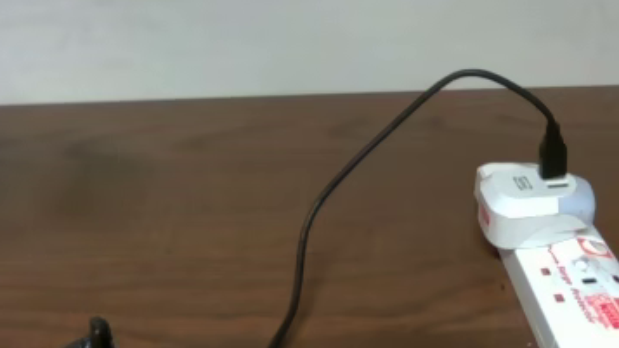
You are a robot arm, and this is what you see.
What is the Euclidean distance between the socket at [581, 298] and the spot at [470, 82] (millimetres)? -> 370
